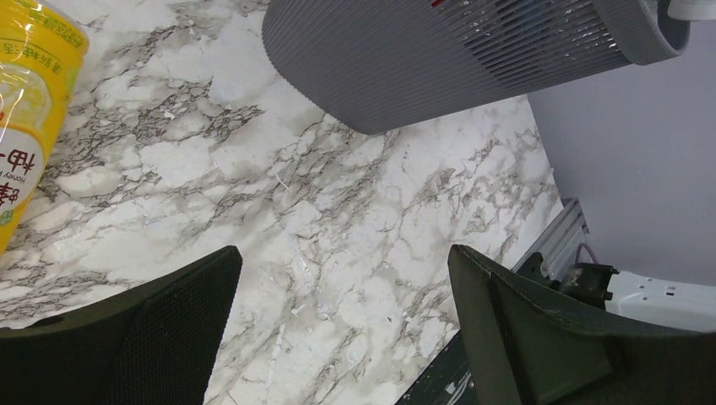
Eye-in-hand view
In the camera image, with column numbers increasing rightward, does the yellow bottle seen at (24, 110) have a larger or smaller column number than the gripper? smaller
Is nudging the yellow bottle seen at (24, 110) to the left in the camera frame the way to close the gap between it and the gripper? no
